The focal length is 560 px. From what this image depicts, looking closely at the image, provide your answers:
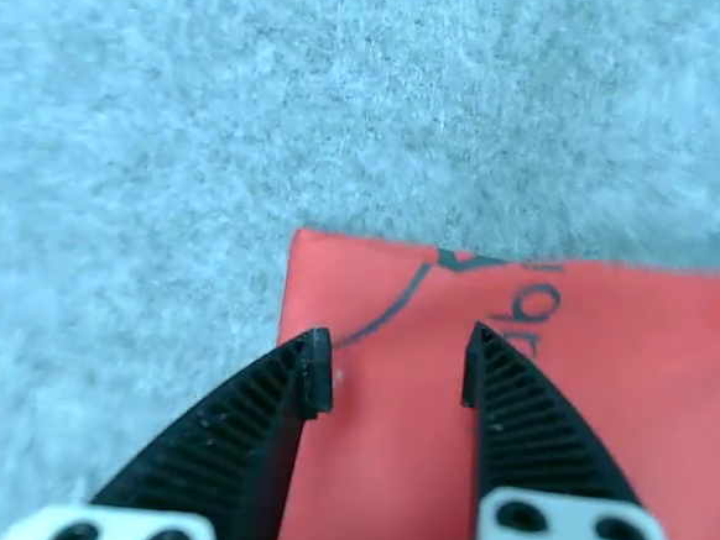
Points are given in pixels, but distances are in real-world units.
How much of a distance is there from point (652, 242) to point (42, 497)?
193 millimetres

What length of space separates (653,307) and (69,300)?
0.549 ft

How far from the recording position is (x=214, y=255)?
0.522ft

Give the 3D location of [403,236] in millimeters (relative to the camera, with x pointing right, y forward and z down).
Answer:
(13, 166, -10)

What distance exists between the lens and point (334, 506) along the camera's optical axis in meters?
0.16

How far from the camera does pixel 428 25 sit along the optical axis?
0.16 m

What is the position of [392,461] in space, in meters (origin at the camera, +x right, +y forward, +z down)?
(0.009, 0.160, 0.054)

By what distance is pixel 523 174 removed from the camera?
0.17 meters

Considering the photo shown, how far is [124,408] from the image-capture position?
6.21 inches

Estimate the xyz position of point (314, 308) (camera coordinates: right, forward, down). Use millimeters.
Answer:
(-13, 160, 11)

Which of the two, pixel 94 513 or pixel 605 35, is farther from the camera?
pixel 605 35

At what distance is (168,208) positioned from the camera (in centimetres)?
15.7

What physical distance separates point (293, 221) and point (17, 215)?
2.95 inches

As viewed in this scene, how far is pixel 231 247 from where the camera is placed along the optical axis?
0.524 ft

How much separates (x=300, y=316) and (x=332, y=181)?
4.0 centimetres

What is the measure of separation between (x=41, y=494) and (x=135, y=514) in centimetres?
10.3

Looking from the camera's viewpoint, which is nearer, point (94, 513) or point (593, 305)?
point (94, 513)

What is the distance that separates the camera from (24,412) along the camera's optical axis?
0.15 m

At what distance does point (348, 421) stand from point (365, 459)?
0.44 inches

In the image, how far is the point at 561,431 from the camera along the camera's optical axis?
9.6 centimetres
